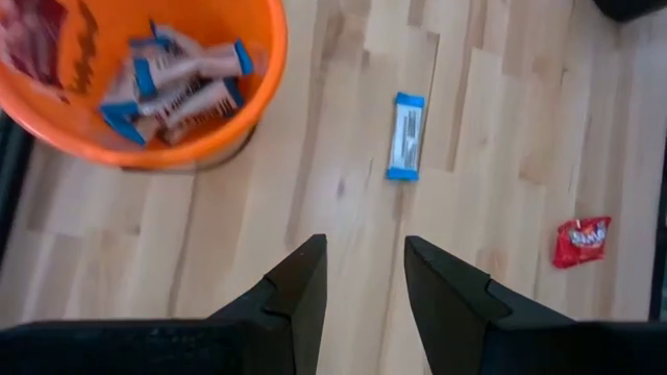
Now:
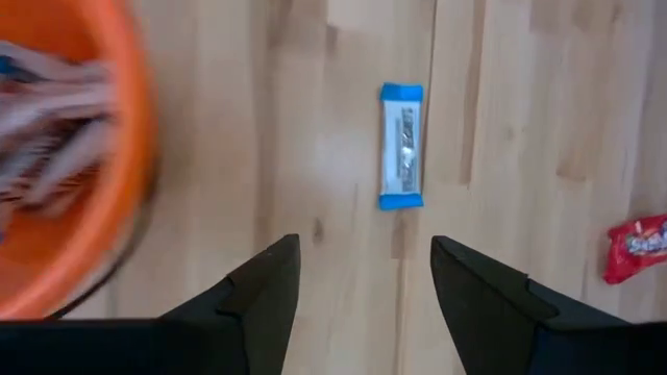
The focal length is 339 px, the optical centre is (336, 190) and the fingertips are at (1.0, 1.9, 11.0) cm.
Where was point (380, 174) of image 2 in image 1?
[390, 152]
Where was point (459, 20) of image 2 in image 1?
[453, 58]
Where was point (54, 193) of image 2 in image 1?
[179, 124]
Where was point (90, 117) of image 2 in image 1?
[213, 78]
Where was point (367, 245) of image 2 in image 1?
[375, 204]
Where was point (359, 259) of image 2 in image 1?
[368, 215]
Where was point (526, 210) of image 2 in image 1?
[495, 200]
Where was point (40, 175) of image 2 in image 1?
[176, 109]
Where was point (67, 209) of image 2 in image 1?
[180, 138]
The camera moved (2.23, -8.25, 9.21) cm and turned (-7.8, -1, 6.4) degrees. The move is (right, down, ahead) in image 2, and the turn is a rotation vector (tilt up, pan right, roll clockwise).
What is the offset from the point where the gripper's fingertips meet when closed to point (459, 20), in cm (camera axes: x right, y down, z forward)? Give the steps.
In image 1: (453, 58)
Lens distortion: small
Corrected for the turn = (453, 58) rotated by (7.8, 1, -6.4) degrees = (449, -13)
Parallax in y = -13 - 20 = -33 px
Pixels from centre = -13 - 190 = -203 px
Depth = (focal length · move down - pixels from centre · move ahead) / parallax = (339 · (-8.25) - (-203) · 9.21) / (-33) = (-2796.75 - (-1869.63)) / (-33) = -927.12 / (-33) = 28.1 cm
Right of the camera ≈ 10.3 cm
Down from the camera ≈ -14.2 cm
From the fingertips = (right, down, depth) - fingertips = (10.3, -14.2, 28.1) - (1.0, 1.9, 11.0) = (9.3, -16.1, 17.1) cm
Between the fingers? no
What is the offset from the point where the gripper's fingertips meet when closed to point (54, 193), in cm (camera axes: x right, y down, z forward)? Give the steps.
In image 1: (179, 124)
Lens distortion: small
Corrected for the turn = (179, 124) rotated by (7.8, 1, -6.4) degrees = (172, 94)
Parallax in x = 172 - 54 = 118 px
Pixels from centre = 172 - 336 = -164 px
Depth = (focal length · move right - pixels from centre · move ahead) / parallax = (339 · 2.23 - (-164) · 9.21) / 118 = (755.97 - (-1510.44)) / 118 = 2266.41 / 118 = 19.2 cm
Right of the camera ≈ -16.2 cm
Down from the camera ≈ 0.1 cm
From the fingertips = (right, down, depth) - fingertips = (-16.2, 0.1, 19.2) - (1.0, 1.9, 11.0) = (-17.2, -1.8, 8.2) cm
Between the fingers? no
